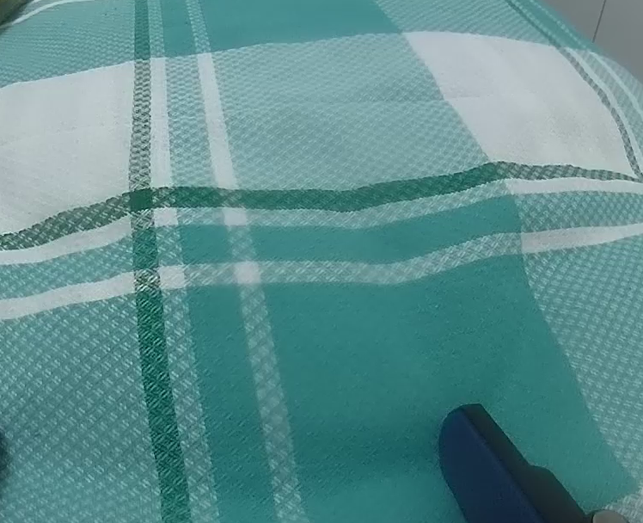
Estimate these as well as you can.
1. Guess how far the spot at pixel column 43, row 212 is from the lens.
It's 12.6 cm away.
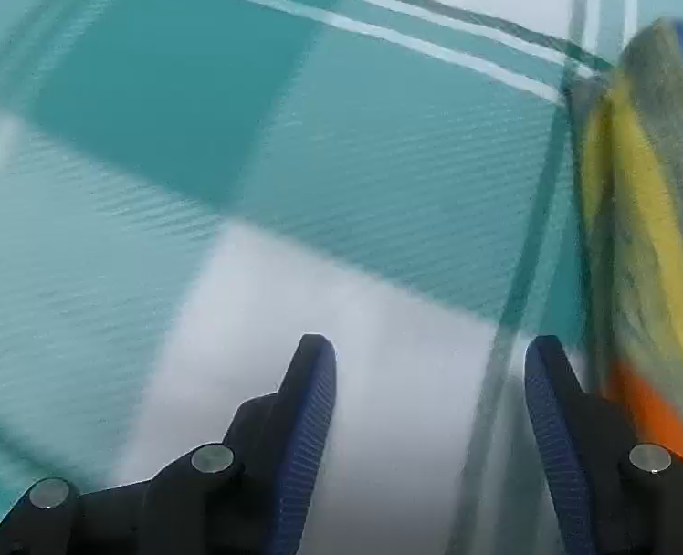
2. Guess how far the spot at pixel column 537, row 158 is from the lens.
It's 12.1 cm away.
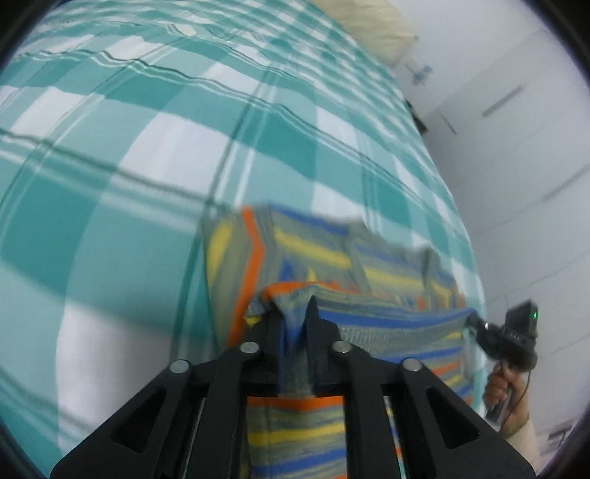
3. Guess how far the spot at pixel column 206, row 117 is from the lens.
It's 16.5 cm away.
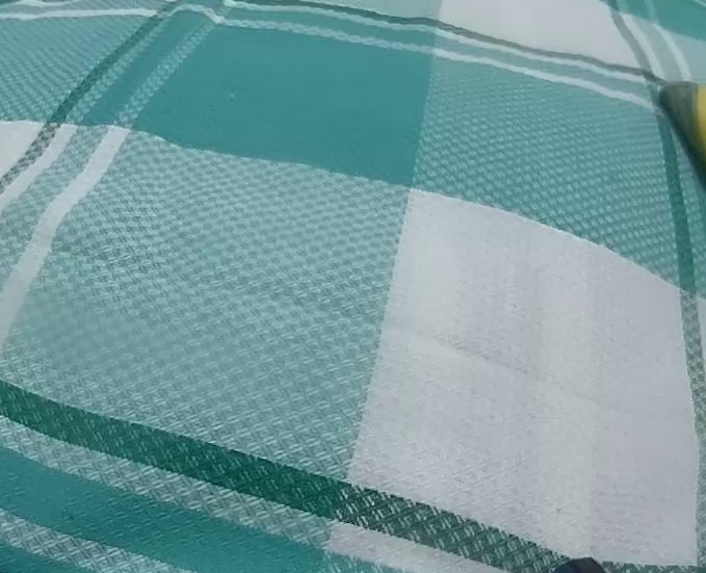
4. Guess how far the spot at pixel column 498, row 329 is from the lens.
It's 11.8 cm away.
